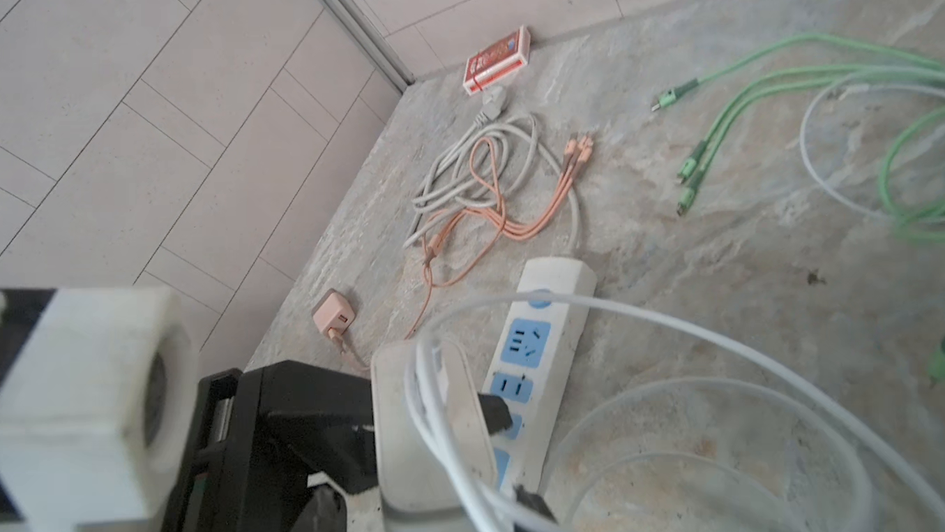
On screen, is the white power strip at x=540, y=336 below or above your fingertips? above
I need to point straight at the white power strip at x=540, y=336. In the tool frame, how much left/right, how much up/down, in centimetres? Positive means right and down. [+8.7, +11.7]
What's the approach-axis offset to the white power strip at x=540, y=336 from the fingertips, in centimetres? 21.8
